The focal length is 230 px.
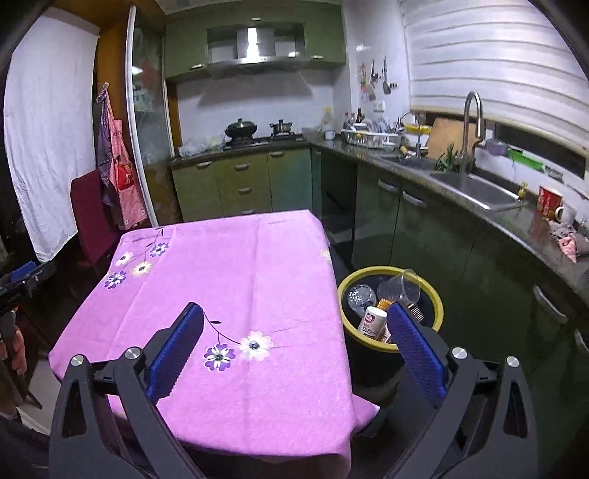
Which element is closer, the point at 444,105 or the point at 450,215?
the point at 450,215

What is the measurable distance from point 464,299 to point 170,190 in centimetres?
212.0

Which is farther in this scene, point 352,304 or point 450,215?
point 450,215

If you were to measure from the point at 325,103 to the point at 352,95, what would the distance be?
0.472 metres

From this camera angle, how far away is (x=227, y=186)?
6.333 feet

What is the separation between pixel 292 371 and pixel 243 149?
187.1 centimetres

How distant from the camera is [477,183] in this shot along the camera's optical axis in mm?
741

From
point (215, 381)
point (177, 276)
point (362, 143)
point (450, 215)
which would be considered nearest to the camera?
point (215, 381)

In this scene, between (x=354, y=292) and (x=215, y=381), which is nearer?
(x=215, y=381)

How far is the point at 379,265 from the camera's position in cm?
113.8

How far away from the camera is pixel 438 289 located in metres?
0.702

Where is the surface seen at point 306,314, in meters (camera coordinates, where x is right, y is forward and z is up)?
(0.022, 0.357, -0.114)

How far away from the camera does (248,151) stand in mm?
1827

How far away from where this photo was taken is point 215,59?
170.7cm

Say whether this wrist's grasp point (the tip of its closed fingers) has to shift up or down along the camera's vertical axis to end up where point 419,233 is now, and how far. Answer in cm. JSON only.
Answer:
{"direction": "up", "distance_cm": 7.6}

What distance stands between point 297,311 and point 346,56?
7.806 ft

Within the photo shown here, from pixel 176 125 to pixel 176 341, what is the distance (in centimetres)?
250.0

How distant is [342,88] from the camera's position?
1.913 m

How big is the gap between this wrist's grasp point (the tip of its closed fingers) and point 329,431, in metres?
0.192

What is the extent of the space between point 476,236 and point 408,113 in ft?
4.223

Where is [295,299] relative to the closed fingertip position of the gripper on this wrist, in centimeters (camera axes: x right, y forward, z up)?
(0.4, 25.9, -6.1)

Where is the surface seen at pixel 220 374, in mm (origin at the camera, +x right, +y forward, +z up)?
(-99, 265, -180)

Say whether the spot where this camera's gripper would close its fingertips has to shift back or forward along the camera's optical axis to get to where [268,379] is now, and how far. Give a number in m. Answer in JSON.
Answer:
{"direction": "forward", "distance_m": 0.130}

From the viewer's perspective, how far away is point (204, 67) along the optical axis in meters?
1.466

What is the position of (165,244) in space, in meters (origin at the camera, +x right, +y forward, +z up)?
(-0.368, 0.583, -0.001)

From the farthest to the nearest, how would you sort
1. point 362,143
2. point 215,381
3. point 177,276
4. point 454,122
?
point 362,143 > point 454,122 > point 177,276 > point 215,381

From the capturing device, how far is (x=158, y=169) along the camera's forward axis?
1.500 m
